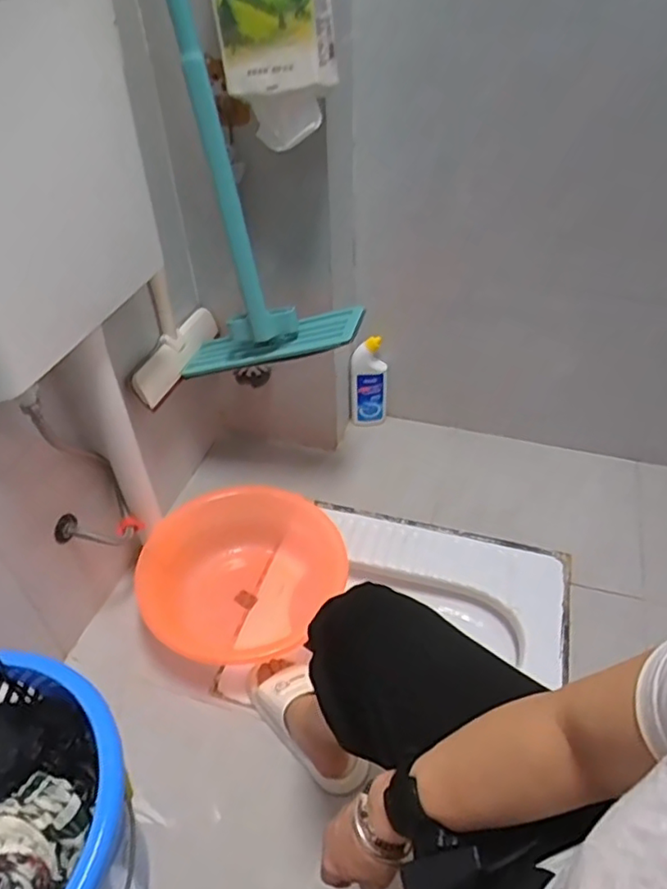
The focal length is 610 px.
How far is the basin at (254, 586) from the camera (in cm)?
104.5
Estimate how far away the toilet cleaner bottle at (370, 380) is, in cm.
135.7
